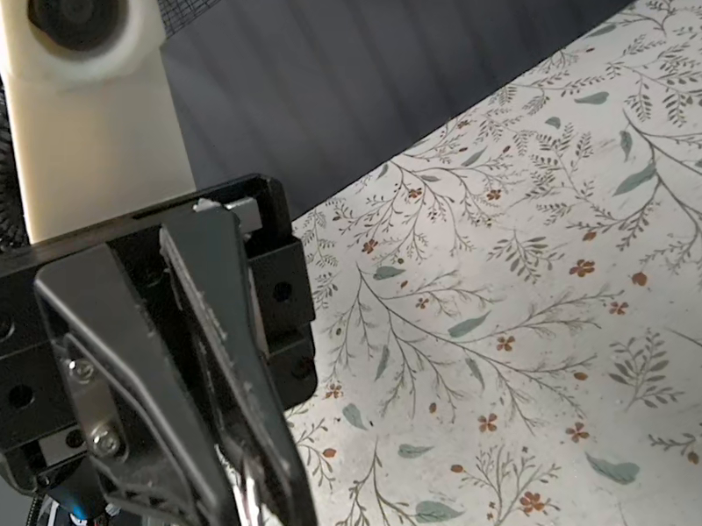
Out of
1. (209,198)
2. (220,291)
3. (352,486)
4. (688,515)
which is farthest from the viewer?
(352,486)

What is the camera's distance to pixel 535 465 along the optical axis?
0.384m

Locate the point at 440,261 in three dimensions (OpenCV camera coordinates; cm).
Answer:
(7.5, -0.2, 55.0)

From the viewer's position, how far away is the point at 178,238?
0.149 m

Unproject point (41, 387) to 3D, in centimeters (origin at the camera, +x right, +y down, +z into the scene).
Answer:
(-8.5, 3.2, 15.2)

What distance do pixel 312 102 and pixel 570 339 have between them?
1.385 ft

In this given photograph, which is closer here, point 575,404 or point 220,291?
point 220,291

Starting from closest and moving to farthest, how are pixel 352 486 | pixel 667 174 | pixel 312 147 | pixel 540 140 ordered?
pixel 352 486 < pixel 667 174 < pixel 540 140 < pixel 312 147

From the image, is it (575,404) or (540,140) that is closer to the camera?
(575,404)

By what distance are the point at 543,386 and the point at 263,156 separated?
1.468ft

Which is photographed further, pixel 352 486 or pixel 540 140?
pixel 540 140

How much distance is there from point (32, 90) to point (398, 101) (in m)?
0.662

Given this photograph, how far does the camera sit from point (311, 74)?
708 mm

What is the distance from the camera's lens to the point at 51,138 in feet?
0.452

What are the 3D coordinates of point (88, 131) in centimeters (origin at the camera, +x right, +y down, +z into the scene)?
(-6.8, -3.2, 14.2)

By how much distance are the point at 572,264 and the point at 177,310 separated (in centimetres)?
38.6

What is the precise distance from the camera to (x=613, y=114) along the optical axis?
1.896 feet

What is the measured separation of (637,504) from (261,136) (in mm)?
535

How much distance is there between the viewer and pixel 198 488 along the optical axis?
0.103 metres

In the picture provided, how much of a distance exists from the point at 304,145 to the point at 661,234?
0.418m

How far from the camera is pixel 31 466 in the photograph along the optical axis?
6.44 inches

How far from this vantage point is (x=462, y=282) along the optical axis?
52.0 centimetres

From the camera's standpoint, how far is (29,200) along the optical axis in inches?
5.91
